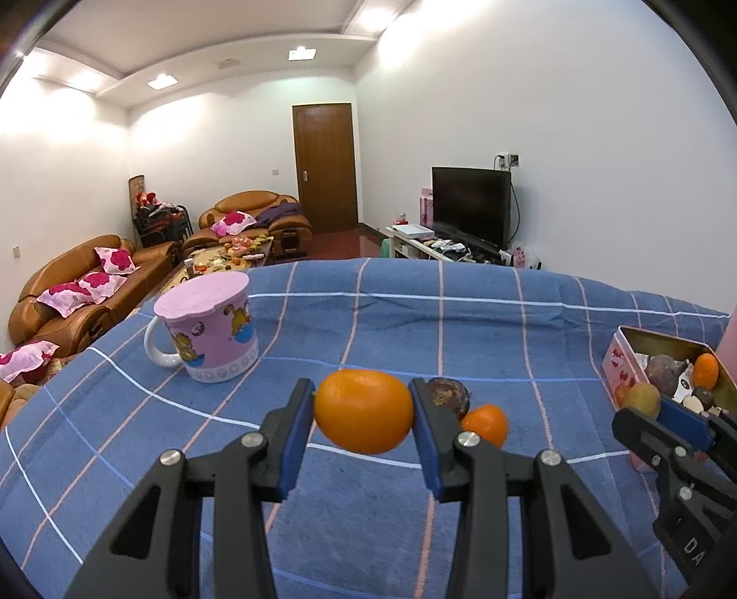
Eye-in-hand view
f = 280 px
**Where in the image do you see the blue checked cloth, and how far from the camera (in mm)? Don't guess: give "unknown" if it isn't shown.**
415,323, 288 mm

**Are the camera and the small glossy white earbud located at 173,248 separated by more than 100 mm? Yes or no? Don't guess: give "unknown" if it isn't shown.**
unknown

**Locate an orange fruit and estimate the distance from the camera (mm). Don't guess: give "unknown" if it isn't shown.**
363,411, 94 mm

